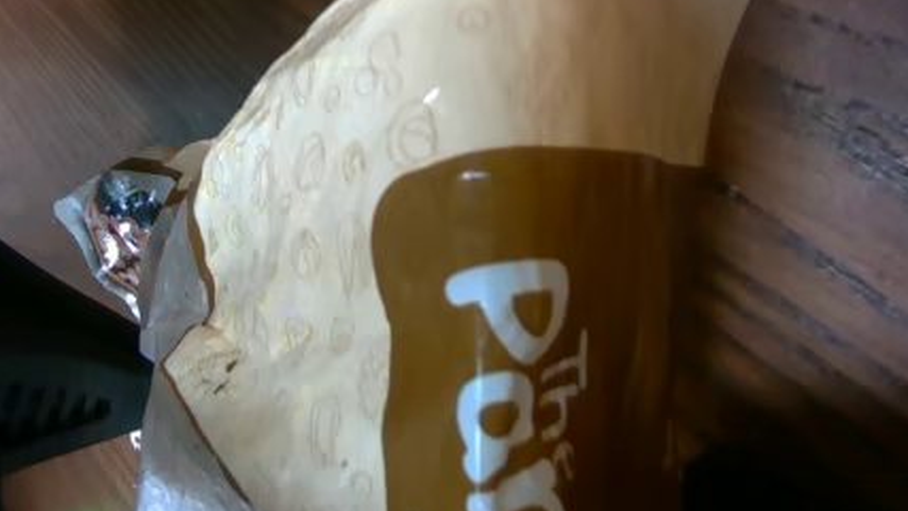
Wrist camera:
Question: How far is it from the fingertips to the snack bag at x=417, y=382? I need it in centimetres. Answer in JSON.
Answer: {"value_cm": 3.2}

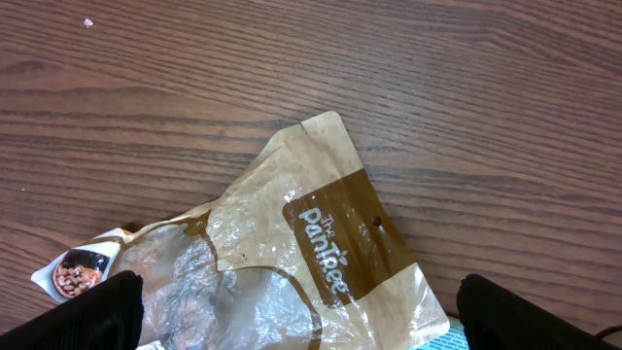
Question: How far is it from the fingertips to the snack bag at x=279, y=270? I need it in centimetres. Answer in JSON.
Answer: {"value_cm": 10.5}

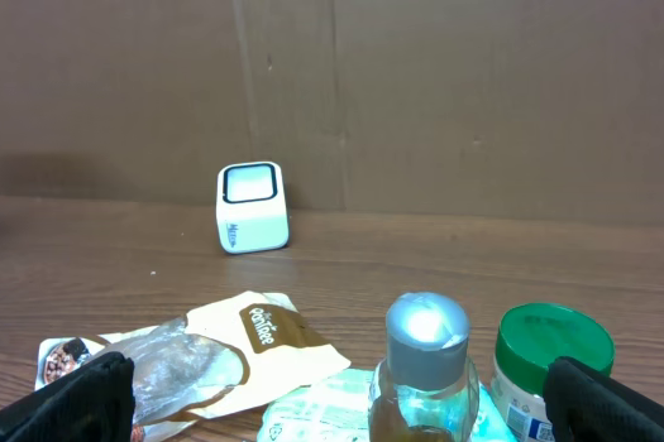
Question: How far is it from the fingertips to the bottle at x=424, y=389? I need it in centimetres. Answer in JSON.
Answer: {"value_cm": 6.4}

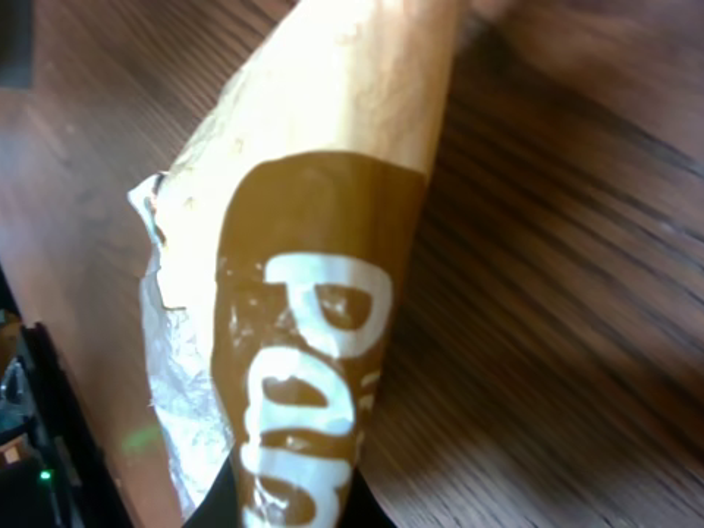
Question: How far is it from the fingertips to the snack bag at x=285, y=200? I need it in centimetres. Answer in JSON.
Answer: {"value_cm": 5.1}

